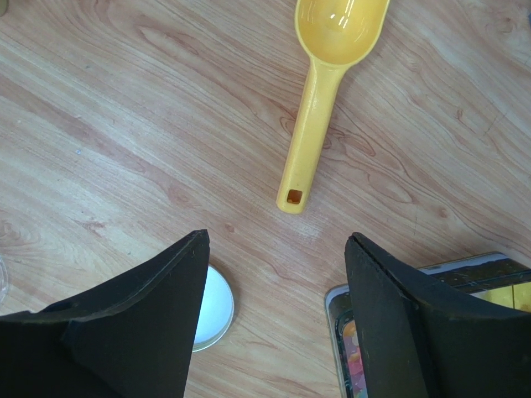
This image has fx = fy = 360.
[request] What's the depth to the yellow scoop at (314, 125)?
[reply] 10.0 inches.
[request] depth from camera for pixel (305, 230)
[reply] 11.9 inches.
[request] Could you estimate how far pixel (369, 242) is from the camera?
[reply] 4.9 inches.
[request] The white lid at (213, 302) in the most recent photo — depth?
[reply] 12.2 inches.
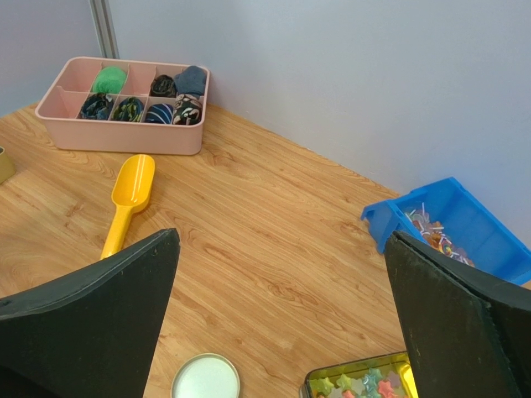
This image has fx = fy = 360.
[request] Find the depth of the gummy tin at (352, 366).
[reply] 18.4 inches.
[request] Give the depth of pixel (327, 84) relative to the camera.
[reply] 27.1 inches.
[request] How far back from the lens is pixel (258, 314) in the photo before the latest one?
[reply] 12.4 inches.
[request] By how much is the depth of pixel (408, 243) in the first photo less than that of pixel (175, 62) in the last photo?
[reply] 22.7 inches.
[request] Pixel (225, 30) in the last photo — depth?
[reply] 29.4 inches.
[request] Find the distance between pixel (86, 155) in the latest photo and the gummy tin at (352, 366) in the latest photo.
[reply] 24.5 inches.
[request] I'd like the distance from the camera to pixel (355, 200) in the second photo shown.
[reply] 28.2 inches.
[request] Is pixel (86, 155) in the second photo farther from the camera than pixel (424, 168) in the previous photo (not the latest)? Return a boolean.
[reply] True
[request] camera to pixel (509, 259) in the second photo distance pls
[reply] 21.3 inches.
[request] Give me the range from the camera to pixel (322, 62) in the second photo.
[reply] 26.2 inches.
